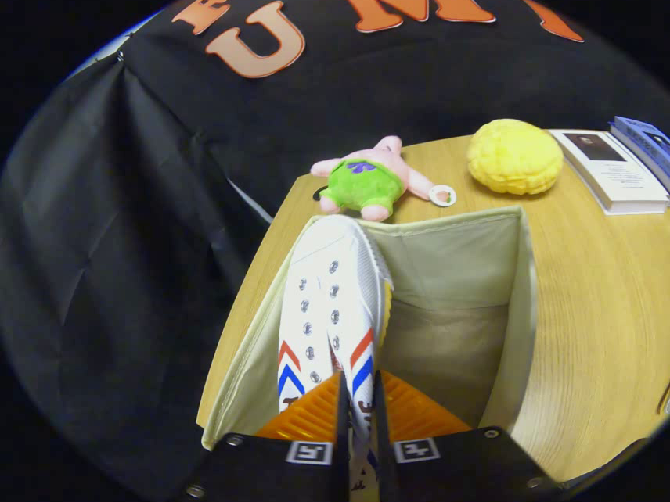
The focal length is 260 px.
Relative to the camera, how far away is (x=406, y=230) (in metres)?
0.196

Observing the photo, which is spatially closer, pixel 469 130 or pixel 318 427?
pixel 318 427

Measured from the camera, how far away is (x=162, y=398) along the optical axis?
538 mm

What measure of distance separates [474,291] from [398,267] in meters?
0.087

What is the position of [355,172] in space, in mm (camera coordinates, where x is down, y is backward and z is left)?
(-143, -387, -31)

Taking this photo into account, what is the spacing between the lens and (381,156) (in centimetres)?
40.3

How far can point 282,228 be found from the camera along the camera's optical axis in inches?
23.77

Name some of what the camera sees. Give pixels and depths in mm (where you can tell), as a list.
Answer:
- white sneaker (329, 304)
- open beige fabric storage box (515, 320)
- wooden table (601, 304)
- yellow knobbly ball (513, 155): 272 mm

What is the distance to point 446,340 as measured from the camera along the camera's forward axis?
24.8cm

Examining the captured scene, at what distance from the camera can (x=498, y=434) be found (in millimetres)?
50

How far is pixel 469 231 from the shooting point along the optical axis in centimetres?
17.5

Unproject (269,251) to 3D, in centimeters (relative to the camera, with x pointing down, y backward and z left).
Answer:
(0.0, -56.5, 14.7)

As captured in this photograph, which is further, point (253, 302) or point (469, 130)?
point (469, 130)

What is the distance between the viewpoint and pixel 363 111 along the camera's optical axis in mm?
615

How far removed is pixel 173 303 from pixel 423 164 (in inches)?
32.91

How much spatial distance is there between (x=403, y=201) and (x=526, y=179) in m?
0.224

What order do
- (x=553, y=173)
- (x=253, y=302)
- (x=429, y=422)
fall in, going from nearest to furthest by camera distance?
(x=429, y=422), (x=553, y=173), (x=253, y=302)

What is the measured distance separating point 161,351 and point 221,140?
824 mm
